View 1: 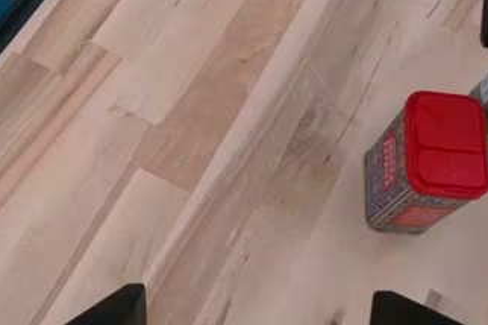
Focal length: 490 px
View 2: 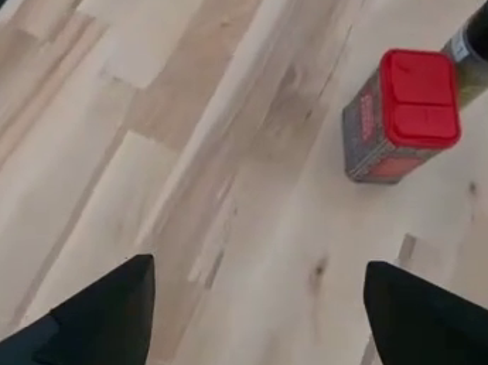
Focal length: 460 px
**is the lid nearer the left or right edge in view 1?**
right

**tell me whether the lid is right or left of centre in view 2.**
right

